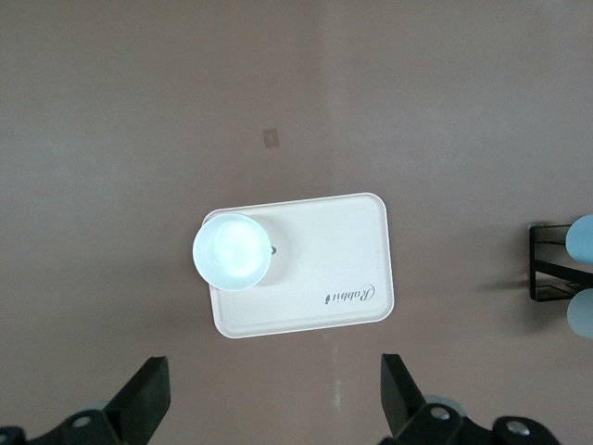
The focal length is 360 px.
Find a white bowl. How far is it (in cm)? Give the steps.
Pixel: (233, 251)
Opposite edges: (193, 252), (272, 252)
Size in the image = 272 - 193 = 79 px
Actual size ≈ 12.2 cm
Depth = focal length · actual size / size in the image = 360 · 12.2 / 79 = 55.6 cm
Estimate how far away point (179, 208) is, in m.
0.59
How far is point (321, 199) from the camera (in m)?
0.60
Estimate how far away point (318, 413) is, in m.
0.63
